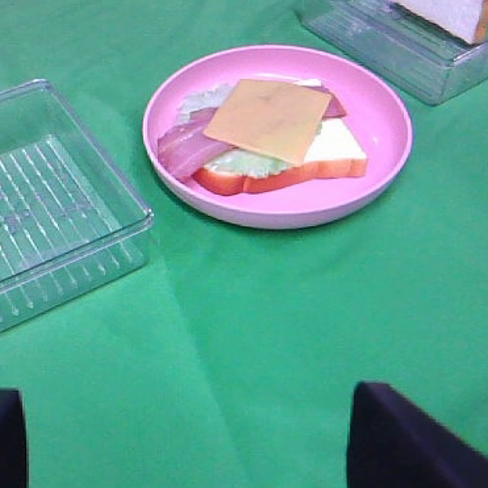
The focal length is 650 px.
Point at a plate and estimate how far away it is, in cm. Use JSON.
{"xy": [378, 119], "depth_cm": 53.6}
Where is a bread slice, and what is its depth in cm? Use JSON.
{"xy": [457, 0], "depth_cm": 61.5}
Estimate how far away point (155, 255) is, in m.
0.47
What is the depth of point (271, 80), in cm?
58.0
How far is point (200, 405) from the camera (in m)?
0.39
